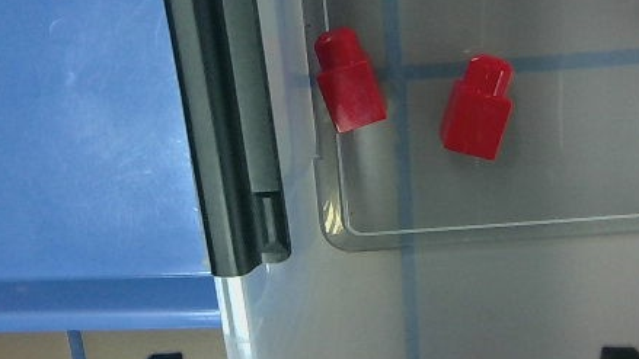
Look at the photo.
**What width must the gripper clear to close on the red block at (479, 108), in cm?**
3.5 cm

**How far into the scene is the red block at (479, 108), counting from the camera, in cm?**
38.4 cm

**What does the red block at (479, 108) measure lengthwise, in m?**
0.057 m

